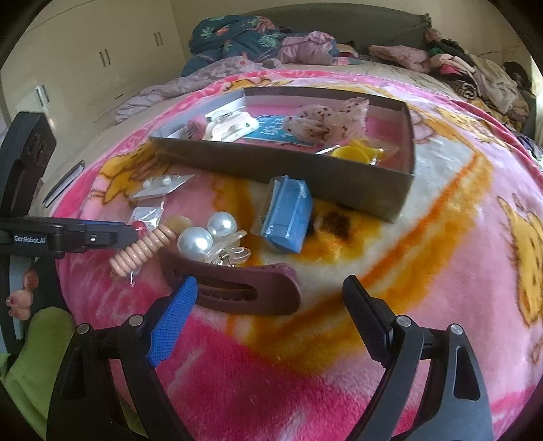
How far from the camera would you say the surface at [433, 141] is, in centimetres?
20.6 centimetres or so.

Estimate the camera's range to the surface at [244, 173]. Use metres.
0.182 metres or so.

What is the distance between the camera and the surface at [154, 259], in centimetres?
The surface at [154, 259] sits about 15.3 centimetres away.

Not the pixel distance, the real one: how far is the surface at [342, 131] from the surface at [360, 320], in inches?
Estimated: 6.4 inches.

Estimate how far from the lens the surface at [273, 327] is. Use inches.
Maybe 4.3 inches.

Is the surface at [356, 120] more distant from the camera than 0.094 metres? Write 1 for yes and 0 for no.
1

